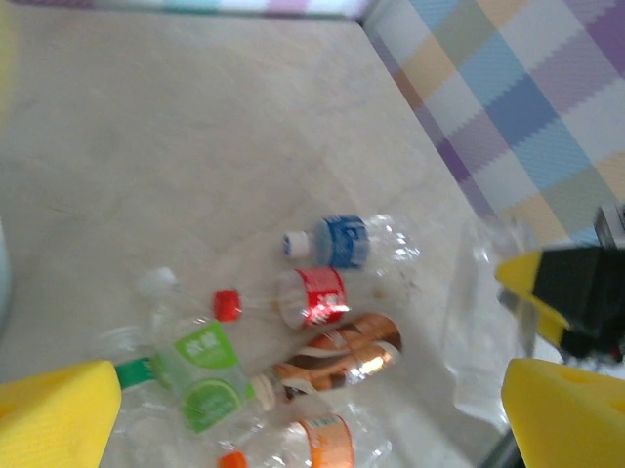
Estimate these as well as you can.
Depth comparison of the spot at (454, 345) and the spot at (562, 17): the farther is the spot at (562, 17).
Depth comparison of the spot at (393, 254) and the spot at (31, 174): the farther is the spot at (393, 254).
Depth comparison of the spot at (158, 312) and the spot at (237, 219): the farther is the spot at (237, 219).
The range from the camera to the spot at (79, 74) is 422 millimeters.
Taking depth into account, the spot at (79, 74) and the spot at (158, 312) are 287 millimeters apart.
